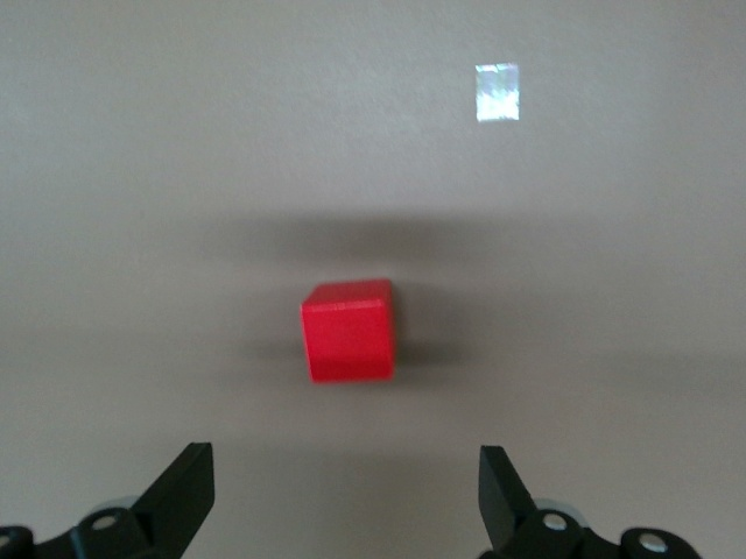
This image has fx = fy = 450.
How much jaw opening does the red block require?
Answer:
48mm
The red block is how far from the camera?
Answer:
243mm
